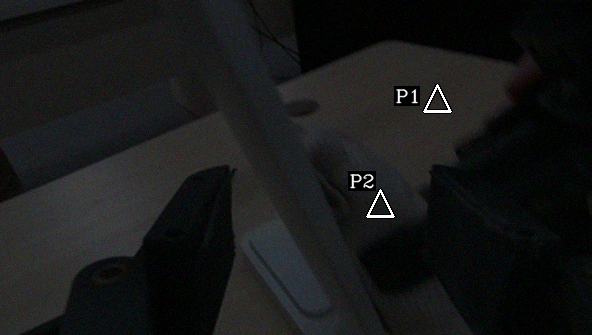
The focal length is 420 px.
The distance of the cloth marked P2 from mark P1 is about 36.7 centimetres.
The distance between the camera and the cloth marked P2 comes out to 16.1 centimetres.
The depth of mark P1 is 48.9 centimetres.
